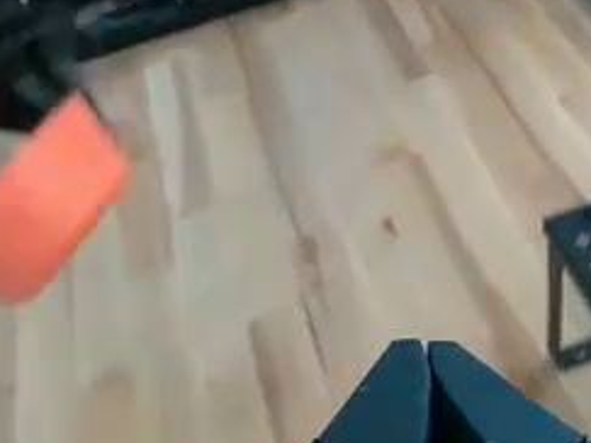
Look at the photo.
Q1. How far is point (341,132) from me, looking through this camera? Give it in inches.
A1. 27.9

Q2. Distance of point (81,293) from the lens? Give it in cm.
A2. 64.9

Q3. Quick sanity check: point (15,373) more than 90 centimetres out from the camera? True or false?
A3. False.

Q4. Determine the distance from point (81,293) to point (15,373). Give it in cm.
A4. 8.0

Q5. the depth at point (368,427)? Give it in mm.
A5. 77

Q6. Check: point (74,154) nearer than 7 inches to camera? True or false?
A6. False.

